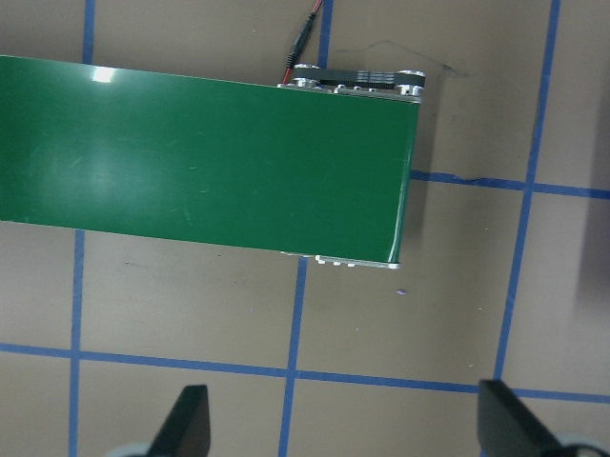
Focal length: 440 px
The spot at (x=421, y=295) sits 19.6 in from the camera.
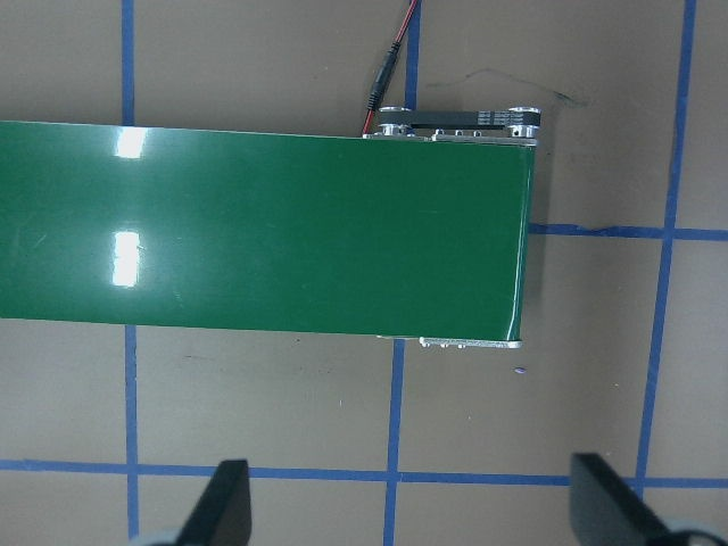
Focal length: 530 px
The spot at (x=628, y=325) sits 19.1 in from the camera.
